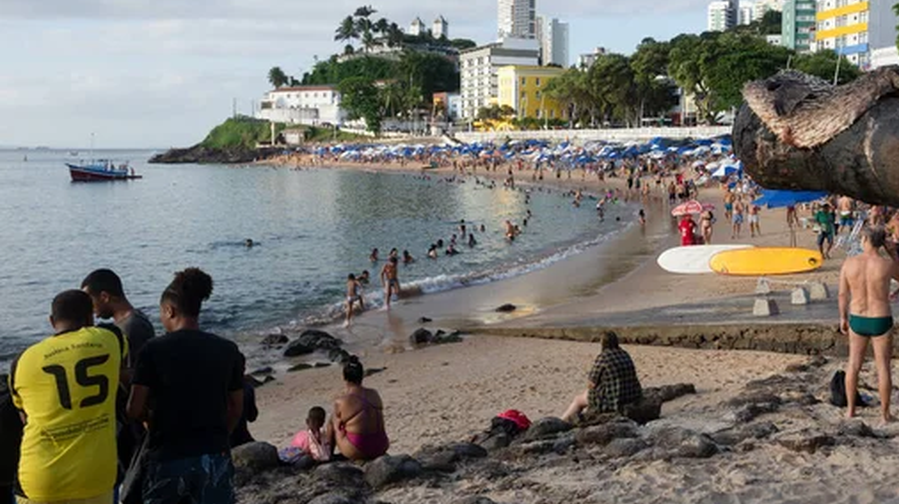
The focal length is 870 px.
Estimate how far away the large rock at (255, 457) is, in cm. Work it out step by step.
Endpoints: (232, 457), (278, 457)
True size ≈ 35.4 cm
Size in pixels = 278 - 232 = 46 px
Distance from the camera = focal length × true size / size in pixels = 870 × 35.4 / 46 = 669.5 cm
